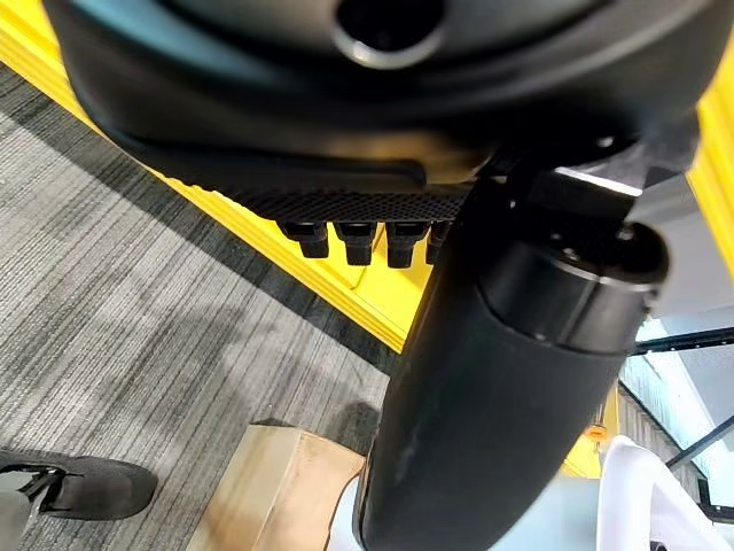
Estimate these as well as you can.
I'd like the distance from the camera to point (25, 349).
About 41.1 centimetres from the camera.
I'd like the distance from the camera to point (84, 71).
About 4.8 centimetres from the camera.
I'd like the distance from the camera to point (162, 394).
About 48.5 centimetres from the camera.
